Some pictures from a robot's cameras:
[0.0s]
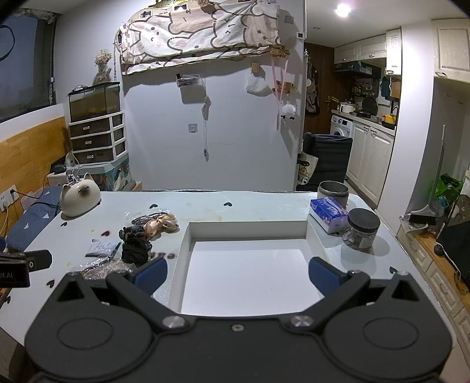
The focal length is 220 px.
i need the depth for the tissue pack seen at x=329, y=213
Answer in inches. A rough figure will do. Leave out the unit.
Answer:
23
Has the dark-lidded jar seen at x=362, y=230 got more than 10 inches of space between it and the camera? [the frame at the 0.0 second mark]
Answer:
Yes.
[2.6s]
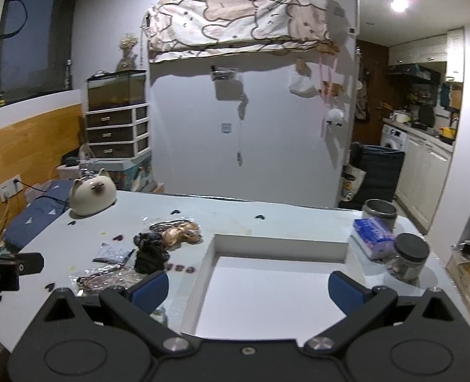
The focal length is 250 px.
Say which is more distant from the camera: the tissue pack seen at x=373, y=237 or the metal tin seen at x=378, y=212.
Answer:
metal tin
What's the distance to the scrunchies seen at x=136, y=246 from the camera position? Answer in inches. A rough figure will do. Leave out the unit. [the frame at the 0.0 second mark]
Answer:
19
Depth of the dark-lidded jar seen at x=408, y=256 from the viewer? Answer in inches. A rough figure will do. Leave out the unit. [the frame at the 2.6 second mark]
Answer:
17
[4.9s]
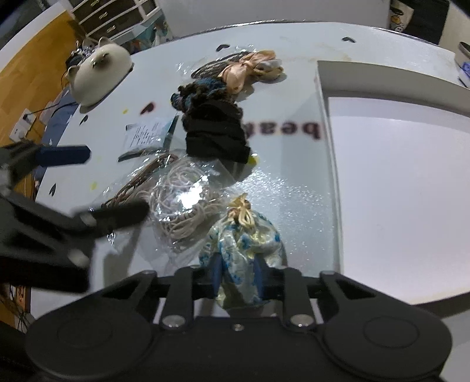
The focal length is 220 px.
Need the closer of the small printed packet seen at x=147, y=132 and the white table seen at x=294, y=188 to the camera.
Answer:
white table
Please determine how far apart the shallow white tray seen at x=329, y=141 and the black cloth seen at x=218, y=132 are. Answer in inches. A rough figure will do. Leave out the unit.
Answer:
5
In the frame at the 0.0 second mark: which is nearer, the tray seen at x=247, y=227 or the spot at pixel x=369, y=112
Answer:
tray seen at x=247, y=227
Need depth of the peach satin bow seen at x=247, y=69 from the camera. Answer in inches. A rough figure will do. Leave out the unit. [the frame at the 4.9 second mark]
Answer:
11
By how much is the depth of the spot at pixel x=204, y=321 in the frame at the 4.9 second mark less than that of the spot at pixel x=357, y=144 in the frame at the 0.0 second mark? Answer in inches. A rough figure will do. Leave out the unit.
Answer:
91
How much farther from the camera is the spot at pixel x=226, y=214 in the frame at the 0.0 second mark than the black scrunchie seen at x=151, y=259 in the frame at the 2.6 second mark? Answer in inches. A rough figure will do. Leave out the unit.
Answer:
8
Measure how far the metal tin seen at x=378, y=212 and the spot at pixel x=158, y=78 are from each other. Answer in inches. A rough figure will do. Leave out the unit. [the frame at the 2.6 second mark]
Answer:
52
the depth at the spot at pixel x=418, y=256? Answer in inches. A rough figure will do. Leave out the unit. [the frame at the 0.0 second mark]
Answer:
51
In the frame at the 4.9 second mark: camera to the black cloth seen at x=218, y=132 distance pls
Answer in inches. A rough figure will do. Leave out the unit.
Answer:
9
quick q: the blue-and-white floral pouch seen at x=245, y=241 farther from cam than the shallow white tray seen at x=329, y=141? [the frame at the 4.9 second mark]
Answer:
No.
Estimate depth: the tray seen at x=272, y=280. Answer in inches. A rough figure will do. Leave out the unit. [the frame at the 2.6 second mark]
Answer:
19
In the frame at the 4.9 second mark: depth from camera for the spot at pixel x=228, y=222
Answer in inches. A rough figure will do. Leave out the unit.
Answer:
6
